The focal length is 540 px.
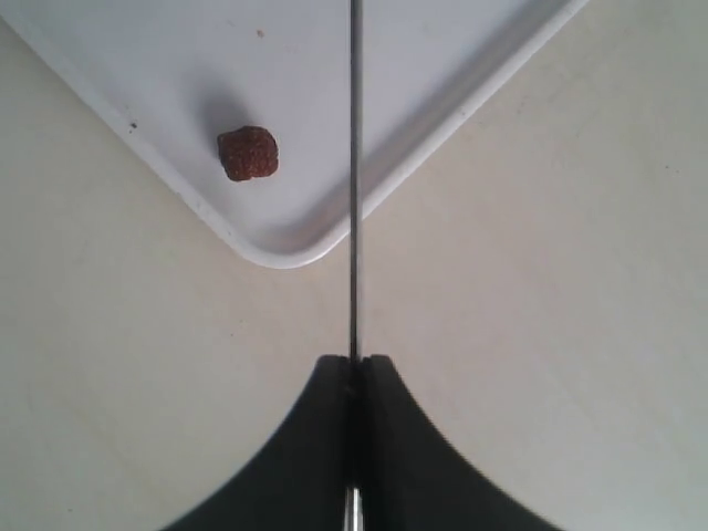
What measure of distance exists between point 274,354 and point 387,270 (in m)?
0.064

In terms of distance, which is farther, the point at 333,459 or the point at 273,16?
the point at 273,16

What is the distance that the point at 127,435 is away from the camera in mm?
241

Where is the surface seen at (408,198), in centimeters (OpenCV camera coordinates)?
(2.6, -2.1, 25.3)

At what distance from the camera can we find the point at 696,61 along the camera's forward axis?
10.52 inches

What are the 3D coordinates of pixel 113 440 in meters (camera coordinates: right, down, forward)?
(-0.104, 0.086, 0.240)

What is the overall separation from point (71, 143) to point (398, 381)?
198 millimetres

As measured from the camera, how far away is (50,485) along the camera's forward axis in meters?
0.238

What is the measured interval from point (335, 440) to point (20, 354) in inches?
8.19

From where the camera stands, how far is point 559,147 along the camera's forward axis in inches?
10.23

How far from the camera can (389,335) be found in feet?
0.829

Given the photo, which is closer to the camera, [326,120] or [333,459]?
[333,459]

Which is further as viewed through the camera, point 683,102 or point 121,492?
point 683,102

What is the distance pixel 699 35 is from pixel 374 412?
275 mm

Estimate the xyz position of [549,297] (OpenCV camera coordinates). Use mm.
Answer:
(94, 25, 260)

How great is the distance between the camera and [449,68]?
0.253 meters

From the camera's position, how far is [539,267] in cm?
26.0

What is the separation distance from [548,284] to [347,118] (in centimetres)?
12.3

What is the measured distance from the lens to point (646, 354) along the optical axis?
26.6 centimetres

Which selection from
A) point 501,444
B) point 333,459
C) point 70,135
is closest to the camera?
point 333,459

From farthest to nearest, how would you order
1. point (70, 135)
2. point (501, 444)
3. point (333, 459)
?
point (501, 444) → point (70, 135) → point (333, 459)

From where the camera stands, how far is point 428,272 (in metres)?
0.254

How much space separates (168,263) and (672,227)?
23.8cm
